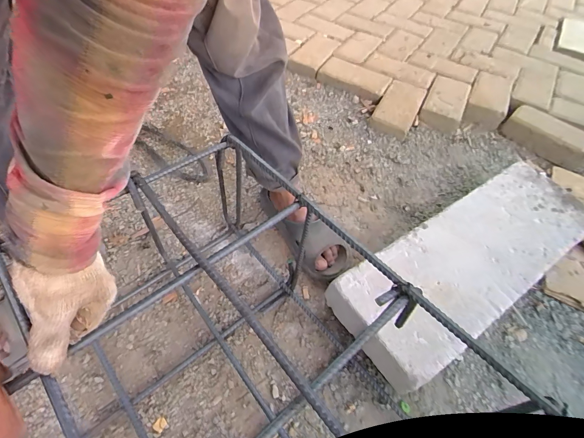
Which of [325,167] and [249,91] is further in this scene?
[325,167]

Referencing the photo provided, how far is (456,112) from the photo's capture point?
0.903 metres

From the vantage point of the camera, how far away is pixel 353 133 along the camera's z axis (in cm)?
90.9

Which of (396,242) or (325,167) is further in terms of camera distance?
(325,167)

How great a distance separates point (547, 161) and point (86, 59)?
1.003m

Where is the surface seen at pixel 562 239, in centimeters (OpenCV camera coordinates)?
(48.6, 3.7, 64.9)

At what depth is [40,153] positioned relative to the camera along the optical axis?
21.9 centimetres

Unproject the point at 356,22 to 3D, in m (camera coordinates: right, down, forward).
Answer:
(0.223, -0.697, 1.193)

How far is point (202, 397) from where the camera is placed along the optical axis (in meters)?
0.506

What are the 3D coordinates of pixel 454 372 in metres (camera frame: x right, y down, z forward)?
(0.258, 0.248, 0.558)

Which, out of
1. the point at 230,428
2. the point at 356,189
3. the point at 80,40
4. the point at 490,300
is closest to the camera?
the point at 80,40

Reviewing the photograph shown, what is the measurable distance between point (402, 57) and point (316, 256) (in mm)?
755

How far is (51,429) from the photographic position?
448 mm

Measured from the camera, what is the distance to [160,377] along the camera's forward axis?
1.697ft

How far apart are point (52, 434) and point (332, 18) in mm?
1368

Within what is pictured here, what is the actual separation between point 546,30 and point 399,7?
477 millimetres

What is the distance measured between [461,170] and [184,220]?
2.217ft

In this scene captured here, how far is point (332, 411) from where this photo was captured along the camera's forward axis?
517 millimetres

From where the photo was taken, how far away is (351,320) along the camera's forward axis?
0.544m

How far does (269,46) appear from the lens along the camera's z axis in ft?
1.589

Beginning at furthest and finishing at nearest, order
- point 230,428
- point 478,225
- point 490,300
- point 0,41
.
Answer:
1. point 478,225
2. point 490,300
3. point 230,428
4. point 0,41

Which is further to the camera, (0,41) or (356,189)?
(356,189)

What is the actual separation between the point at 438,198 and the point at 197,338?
0.604 meters
